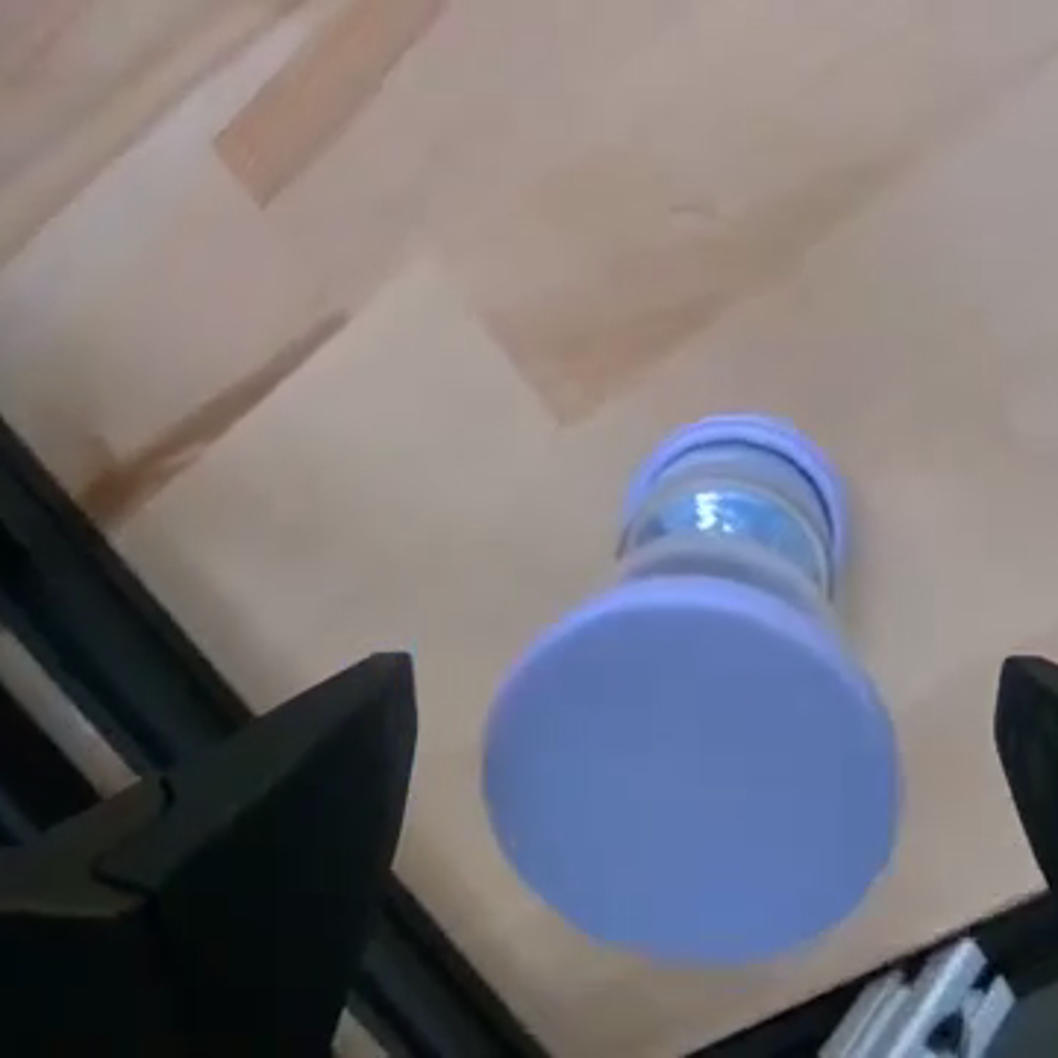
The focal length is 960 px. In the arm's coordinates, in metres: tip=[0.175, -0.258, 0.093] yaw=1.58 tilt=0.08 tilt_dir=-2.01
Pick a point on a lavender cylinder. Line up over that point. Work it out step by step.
Lavender cylinder: pixel (700, 721)
Going straight down, the gripper lands at: (700, 703)
Offset right in the picture ≈ -0.001 m
Offset up in the picture ≈ 0.005 m
Picture right, in the arm's axes = (cos(yaw), sin(yaw)) = (cos(1.58), sin(1.58)) = (-0.009, 1.000)
Picture up, in the arm's axes = (-sin(yaw), cos(yaw)) = (-1.000, -0.009)
Move = offset right × picture right + offset up × picture up = -0.001 × (-0.009, 1.000) + 0.005 × (-1.000, -0.009) = (-0.005, -0.001) m
Target = tip + move = (0.175, -0.258) + (-0.005, -0.001) = (0.170, -0.259) m
Length of the move = √((-0.005)² + (-0.001)²) = 0.005 m
Lined up to begin with (within 0.02 m)? 0.005 < 0.02, so yes
